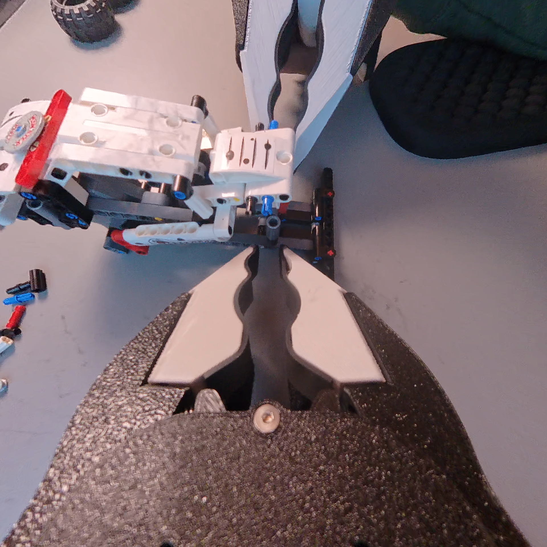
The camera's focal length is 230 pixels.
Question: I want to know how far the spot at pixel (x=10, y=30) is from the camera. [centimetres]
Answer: 25.3 centimetres

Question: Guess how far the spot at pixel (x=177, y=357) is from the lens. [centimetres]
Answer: 7.0 centimetres

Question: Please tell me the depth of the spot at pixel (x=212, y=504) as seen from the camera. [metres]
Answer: 0.040 metres

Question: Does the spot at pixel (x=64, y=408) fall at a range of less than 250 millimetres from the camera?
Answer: Yep

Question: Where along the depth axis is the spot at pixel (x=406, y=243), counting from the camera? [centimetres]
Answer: 17.7 centimetres

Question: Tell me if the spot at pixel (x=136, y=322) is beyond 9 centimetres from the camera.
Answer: Yep

